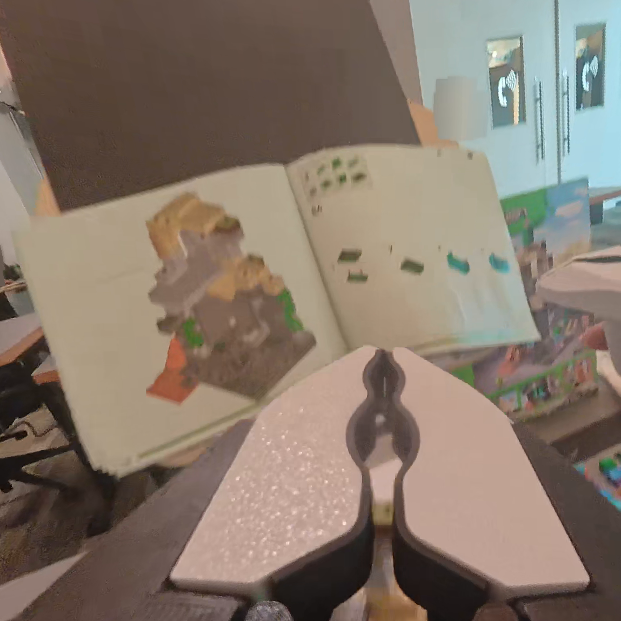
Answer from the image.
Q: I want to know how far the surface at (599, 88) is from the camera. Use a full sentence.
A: In this image, the depth of the surface at (599, 88) is roughly 4.935 meters.
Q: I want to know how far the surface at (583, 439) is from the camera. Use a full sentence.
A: In this image, the depth of the surface at (583, 439) is roughly 0.436 meters.
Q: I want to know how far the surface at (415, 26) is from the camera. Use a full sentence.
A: In this image, the depth of the surface at (415, 26) is roughly 4.483 meters.
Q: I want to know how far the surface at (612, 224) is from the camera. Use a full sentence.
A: In this image, the depth of the surface at (612, 224) is roughly 4.351 meters.
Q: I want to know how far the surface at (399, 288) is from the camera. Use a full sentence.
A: In this image, the depth of the surface at (399, 288) is roughly 0.332 meters.
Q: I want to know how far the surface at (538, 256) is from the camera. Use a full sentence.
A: In this image, the depth of the surface at (538, 256) is roughly 0.474 meters.
